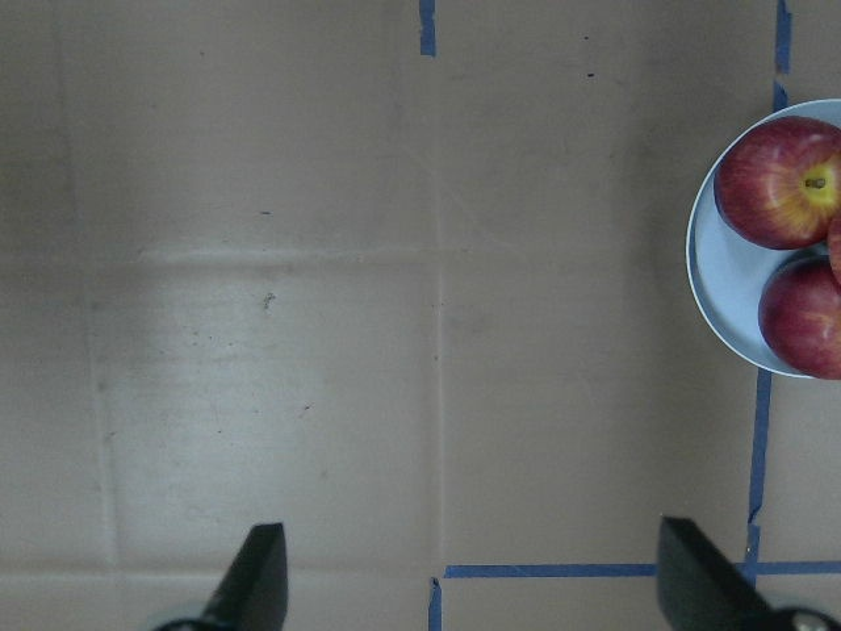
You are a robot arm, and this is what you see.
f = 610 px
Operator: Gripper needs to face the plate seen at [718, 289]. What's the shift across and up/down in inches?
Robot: right by 7.5 inches, then up by 1.9 inches
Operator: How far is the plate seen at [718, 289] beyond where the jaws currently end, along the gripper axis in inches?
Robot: approx. 10.6 inches
